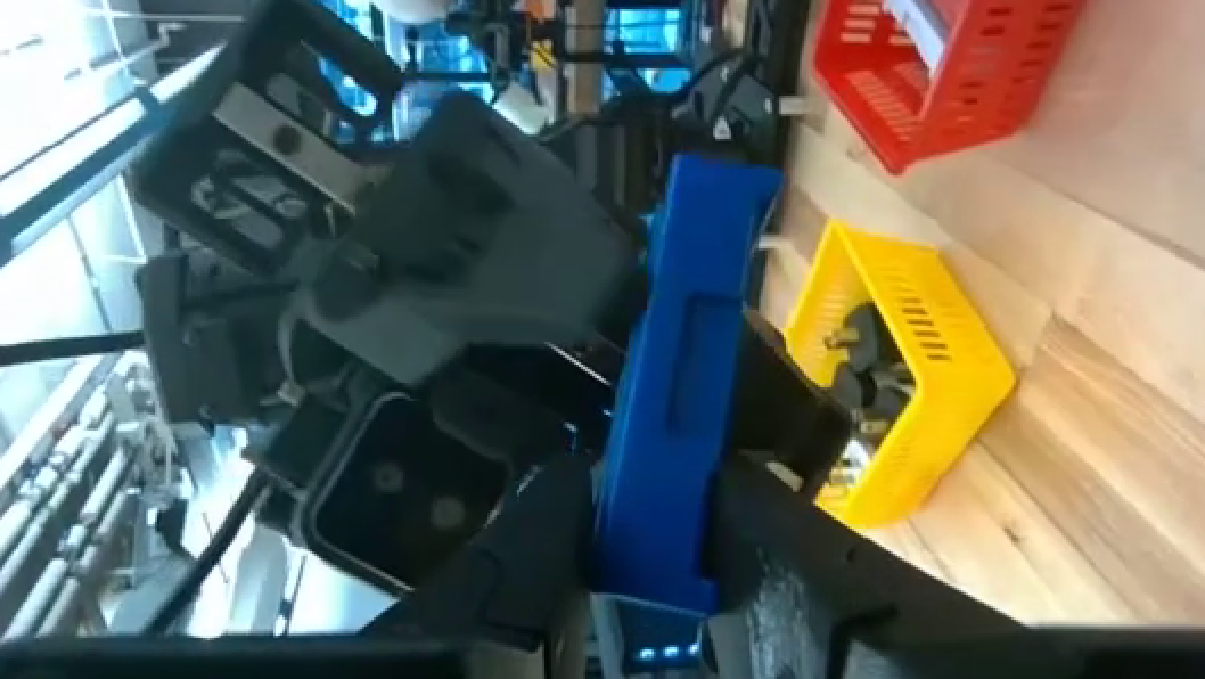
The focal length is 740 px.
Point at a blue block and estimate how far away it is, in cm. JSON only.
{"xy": [677, 381], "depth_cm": 9.6}
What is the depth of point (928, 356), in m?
0.311
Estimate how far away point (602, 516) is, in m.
0.089
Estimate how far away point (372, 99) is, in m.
0.175
